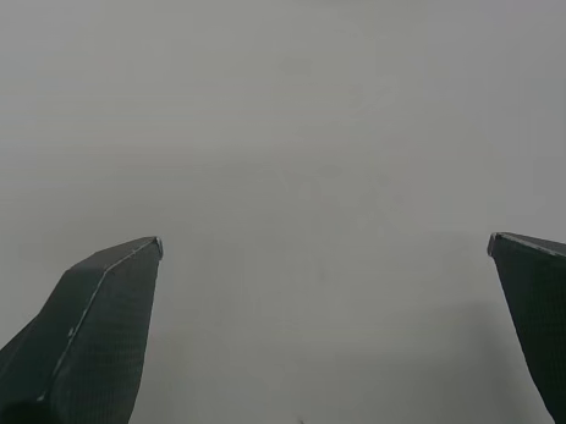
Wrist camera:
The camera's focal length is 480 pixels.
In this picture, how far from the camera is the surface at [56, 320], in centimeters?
~6.3 centimeters
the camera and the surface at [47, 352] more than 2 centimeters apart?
Yes
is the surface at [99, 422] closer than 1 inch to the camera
No
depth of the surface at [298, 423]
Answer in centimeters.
~10.1 centimeters
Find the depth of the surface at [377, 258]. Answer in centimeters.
~11.9 centimeters
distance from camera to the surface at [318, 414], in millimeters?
~101 millimeters
